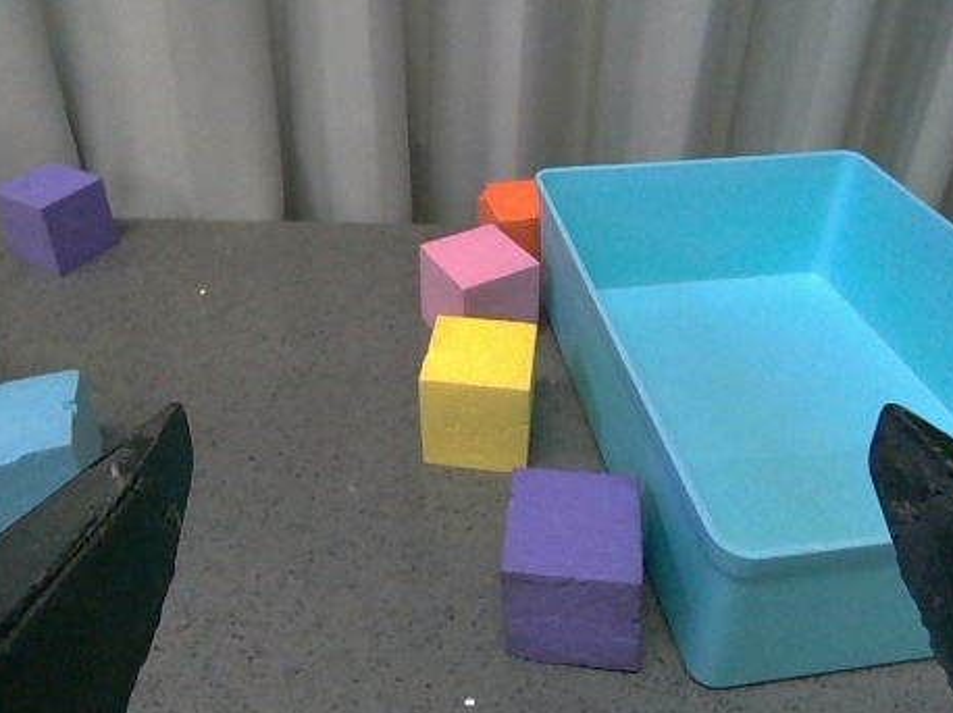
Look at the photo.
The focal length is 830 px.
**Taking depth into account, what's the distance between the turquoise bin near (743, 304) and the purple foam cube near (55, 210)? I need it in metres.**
0.512 metres

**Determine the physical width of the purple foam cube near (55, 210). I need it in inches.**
3.2 inches

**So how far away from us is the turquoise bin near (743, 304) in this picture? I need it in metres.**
0.596 metres

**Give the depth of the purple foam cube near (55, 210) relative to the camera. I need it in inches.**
24.3 inches

